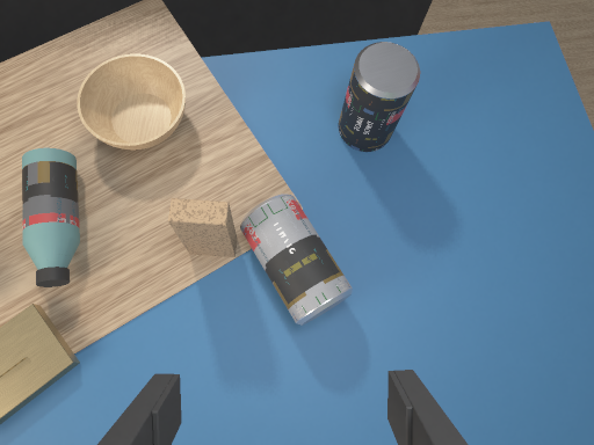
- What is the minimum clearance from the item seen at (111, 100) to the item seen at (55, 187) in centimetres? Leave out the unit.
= 3.1
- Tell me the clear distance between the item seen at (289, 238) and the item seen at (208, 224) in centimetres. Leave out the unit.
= 0.5
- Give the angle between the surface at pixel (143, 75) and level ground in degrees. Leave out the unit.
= 60
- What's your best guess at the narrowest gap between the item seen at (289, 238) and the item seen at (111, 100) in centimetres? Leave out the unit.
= 12.8
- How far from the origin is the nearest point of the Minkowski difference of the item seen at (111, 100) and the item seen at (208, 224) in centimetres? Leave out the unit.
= 10.0
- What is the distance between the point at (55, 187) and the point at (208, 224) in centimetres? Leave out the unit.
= 18.8
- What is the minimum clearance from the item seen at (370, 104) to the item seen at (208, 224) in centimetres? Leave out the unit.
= 17.3
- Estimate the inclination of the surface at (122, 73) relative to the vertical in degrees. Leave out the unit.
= 25
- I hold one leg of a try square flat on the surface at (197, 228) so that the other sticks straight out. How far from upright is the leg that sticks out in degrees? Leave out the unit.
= 89
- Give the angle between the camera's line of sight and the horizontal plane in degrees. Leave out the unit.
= 72
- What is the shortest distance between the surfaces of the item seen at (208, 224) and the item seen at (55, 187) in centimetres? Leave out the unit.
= 11.0
